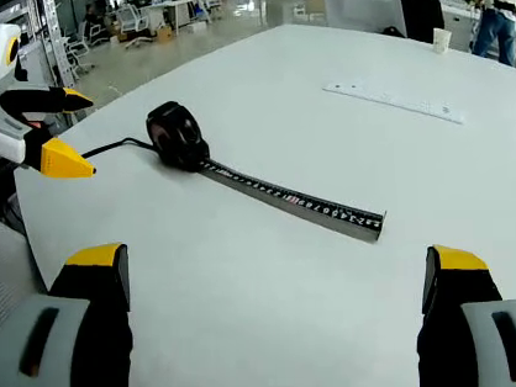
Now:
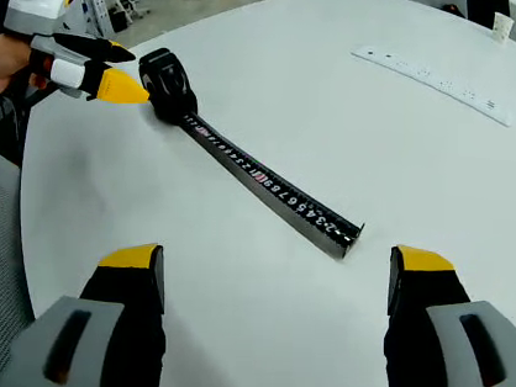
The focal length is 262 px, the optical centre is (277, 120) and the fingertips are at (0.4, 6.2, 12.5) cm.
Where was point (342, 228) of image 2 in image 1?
[370, 219]
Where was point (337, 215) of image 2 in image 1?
[363, 211]
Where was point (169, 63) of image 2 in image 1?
[185, 115]
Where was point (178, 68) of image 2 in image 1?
[192, 119]
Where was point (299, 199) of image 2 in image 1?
[330, 207]
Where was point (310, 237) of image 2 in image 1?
[347, 232]
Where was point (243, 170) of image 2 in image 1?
[277, 198]
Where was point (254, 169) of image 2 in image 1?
[285, 195]
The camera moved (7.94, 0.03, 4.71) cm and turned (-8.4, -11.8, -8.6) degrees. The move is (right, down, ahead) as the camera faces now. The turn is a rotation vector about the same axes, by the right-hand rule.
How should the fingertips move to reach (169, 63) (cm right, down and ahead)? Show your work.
Match in image 1: (185, 115)
Lens distortion: small
With the camera's turn undone = (185, 115) rotated by (8.4, 11.8, 8.6) degrees = (246, 68)
Parallax in x = 246 − 169 = 77 px
Pixels from centre = 246 − 277 = -31 px
Depth = (focal length × move right − pixels from centre × move ahead) / parallax = (262 × 7.94 − (-31) × 4.71) / 77 = (2080.28 − (-146.01)) / 77 = 2226.29 / 77 = 28.9 cm
Right of the camera ≈ -12.9 cm
Down from the camera ≈ -6.8 cm
Offset = (right, down, depth) − fingertips = (-12.9, -6.8, 28.9) − (0.4, 6.2, 12.5) = (-13.3, -13.0, 16.4) cm
Between the fingers? no
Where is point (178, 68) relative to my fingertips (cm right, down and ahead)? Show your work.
Match in image 1: (192, 119)
Lens distortion: small
With the camera's turn undone = (192, 119) rotated by (8.4, 11.8, 8.6) degrees = (252, 73)
Parallax in x = 252 − 178 = 74 px
Pixels from centre = 252 − 277 = -25 px
Depth = (focal length × move right − pixels from centre × move ahead) / parallax = (262 × 7.94 − (-25) × 4.71) / 74 = (2080.28 − (-117.75)) / 74 = 2198.03 / 74 = 29.7 cm
Right of the camera ≈ -12.0 cm
Down from the camera ≈ -6.3 cm
Offset = (right, down, depth) − fingertips = (-12.0, -6.3, 29.7) − (0.4, 6.2, 12.5) = (-12.4, -12.5, 17.2) cm
Between the fingers? no
